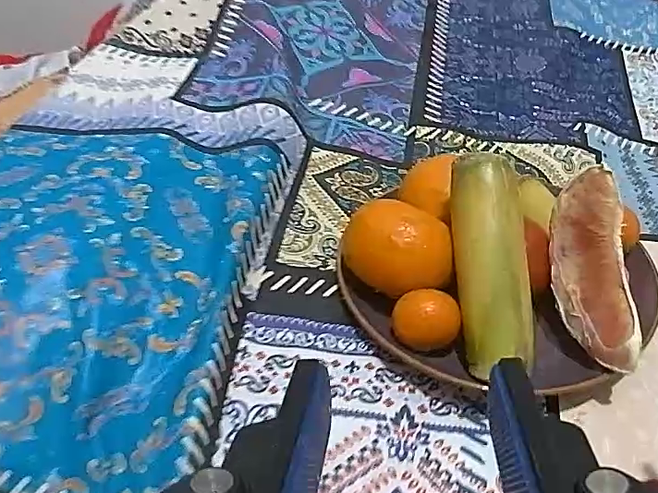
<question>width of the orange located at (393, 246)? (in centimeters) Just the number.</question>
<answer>5.9</answer>
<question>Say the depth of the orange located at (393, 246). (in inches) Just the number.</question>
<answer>11.1</answer>
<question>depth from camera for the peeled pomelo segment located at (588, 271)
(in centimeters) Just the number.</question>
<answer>28.2</answer>
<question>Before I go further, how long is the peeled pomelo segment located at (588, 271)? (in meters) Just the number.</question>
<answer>0.099</answer>
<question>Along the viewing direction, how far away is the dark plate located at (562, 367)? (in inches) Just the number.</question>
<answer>11.1</answer>
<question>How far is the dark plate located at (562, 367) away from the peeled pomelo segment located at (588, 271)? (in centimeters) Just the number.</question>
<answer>5.2</answer>
